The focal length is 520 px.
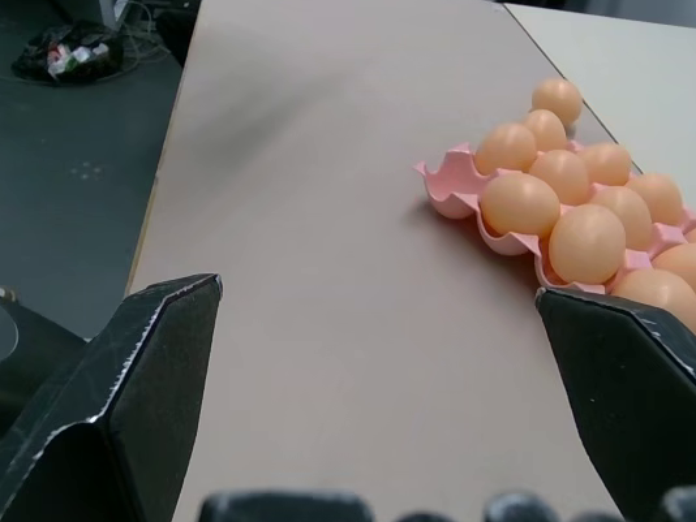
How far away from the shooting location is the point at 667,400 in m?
0.066

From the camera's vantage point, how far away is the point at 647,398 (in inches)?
2.75

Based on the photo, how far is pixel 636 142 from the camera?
46.2 cm

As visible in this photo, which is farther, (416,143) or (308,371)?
(416,143)

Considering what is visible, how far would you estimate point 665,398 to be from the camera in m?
0.066

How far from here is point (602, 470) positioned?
0.264ft

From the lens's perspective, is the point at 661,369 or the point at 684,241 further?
the point at 684,241

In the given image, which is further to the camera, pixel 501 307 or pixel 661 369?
pixel 501 307

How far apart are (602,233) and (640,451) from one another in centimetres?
22.7

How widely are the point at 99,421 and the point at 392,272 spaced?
0.831 feet

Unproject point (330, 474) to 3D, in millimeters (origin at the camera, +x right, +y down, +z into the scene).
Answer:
(-7, 89, 213)

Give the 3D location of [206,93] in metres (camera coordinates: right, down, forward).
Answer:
(-0.114, -0.136, 0.416)

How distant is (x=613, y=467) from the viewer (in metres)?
0.077

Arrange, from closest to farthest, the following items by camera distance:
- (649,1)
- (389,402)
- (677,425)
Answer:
1. (677,425)
2. (389,402)
3. (649,1)

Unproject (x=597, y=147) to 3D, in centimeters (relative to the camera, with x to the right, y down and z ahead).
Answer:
(17.4, -7.9, 35.8)

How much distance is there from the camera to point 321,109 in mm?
426

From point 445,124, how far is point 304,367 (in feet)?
0.898

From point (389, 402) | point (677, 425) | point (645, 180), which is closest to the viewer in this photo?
point (677, 425)

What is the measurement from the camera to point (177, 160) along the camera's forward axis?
0.347 m

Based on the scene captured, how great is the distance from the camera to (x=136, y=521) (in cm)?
6.2

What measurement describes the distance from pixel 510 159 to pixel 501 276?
85mm

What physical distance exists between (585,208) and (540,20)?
498 millimetres

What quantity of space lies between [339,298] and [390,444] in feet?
0.281
